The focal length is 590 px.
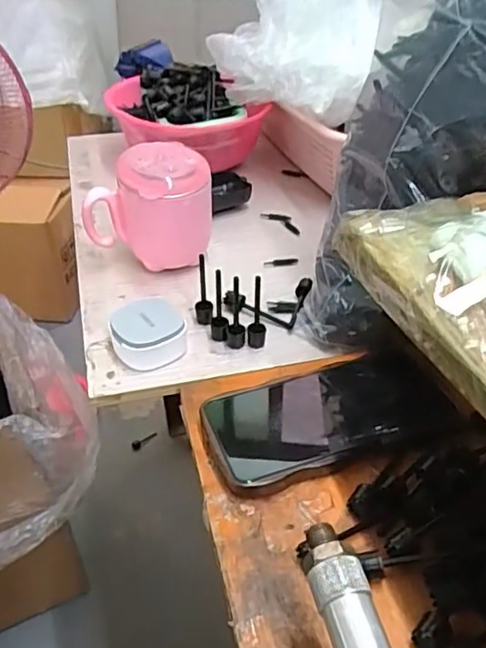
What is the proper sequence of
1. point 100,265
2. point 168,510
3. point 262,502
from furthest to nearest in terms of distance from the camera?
point 168,510 > point 100,265 > point 262,502

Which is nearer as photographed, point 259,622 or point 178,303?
point 259,622

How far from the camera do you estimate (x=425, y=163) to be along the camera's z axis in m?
0.373

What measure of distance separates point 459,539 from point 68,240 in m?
1.400

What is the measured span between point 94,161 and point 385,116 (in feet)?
1.484

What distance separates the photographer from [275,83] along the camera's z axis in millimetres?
593

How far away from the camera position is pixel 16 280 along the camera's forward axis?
5.249 feet

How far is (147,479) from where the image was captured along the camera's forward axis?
1273mm

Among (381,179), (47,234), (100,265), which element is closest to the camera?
(381,179)

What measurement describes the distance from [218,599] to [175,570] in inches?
4.17

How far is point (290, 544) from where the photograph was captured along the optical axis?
332mm

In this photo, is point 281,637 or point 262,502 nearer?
point 281,637

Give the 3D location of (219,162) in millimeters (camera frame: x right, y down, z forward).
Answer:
(-26, -180, 668)

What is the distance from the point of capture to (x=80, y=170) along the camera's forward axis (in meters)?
0.721

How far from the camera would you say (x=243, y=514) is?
0.348 metres

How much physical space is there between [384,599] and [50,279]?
1.468m

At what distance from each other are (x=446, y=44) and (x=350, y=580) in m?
0.306

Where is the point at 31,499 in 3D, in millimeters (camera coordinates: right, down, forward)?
(-298, 248, 833)

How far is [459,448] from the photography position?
37.5 centimetres

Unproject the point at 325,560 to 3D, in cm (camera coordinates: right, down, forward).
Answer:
(3.5, 10.1, 24.7)

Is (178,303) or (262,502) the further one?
(178,303)

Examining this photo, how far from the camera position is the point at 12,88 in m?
0.907

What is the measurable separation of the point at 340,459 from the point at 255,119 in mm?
423
